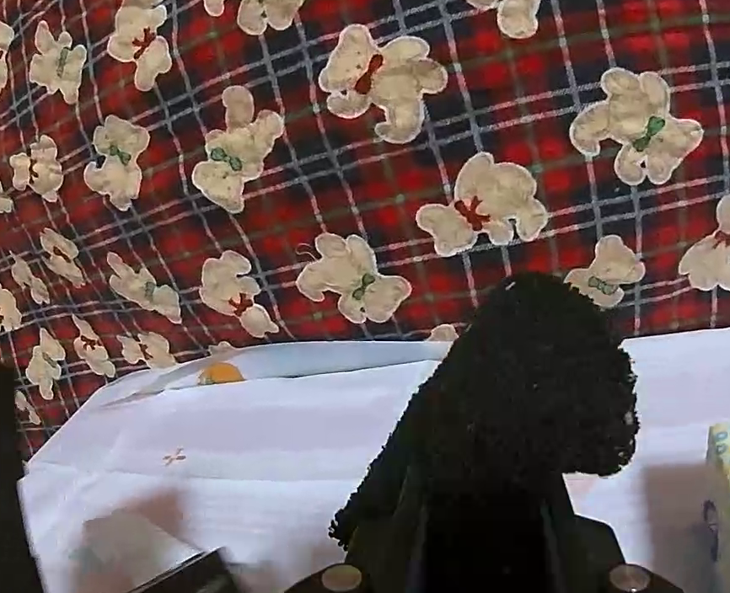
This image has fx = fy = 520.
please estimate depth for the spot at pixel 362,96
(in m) Estimated at 0.283m.
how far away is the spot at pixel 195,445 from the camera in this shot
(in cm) Approximately 34.5cm.
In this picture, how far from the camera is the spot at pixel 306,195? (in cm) It's about 32.2cm away.
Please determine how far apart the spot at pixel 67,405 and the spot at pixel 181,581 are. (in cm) Best guess: 50.9cm.
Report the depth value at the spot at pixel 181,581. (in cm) The camera is 13.0cm from the spot at pixel 181,581.
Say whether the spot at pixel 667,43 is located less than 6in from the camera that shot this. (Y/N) N
